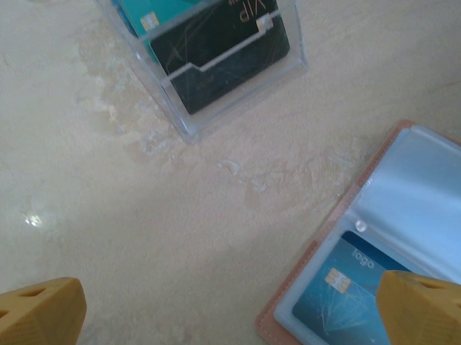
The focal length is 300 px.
The depth of the card holder at (415, 179) is 172 mm.
The TCP must translate sideways to align with the dark card at (222, 26), by 4 mm to the left.
The along-axis distance from the fingertips to the dark card at (222, 26) works out to 141 mm.
To face the blue card at (337, 306) head-on, the hand should translate 56 mm to the right and 52 mm down.
Relative to the gripper, the card holder at (415, 179) is on the right.
